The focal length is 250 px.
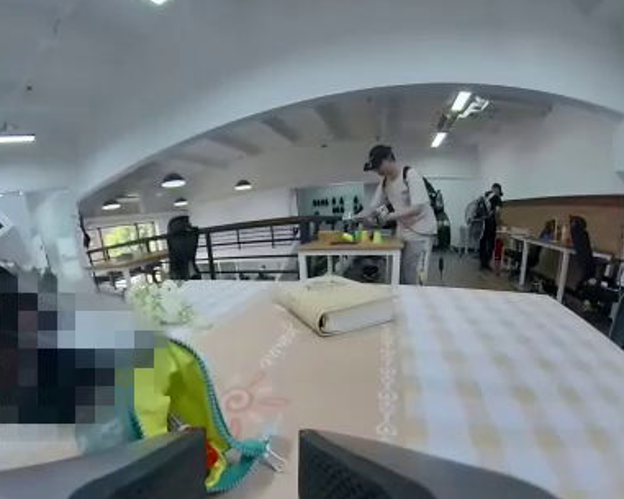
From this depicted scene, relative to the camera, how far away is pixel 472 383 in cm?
25.0

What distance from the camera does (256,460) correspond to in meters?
0.14

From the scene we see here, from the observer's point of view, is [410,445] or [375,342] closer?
[410,445]

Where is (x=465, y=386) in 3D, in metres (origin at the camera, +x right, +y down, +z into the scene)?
(0.186, 0.145, 0.245)

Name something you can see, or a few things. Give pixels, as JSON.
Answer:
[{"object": "pouch", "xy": [151, 395]}]

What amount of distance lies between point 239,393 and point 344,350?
16.5 cm

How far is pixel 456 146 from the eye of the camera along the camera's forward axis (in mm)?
4963

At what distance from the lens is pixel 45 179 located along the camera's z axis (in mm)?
2917

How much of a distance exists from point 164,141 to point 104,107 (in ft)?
5.22

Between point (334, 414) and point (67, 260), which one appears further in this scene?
point (67, 260)

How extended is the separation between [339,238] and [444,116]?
4.16 m

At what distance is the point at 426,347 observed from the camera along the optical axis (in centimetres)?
34.3

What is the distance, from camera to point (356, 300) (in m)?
0.43

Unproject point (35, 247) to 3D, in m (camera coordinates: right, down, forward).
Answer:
(-4.871, -0.379, 2.804)

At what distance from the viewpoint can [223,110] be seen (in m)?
2.85

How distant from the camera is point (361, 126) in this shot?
16.294 ft

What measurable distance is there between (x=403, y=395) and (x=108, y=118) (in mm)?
5044
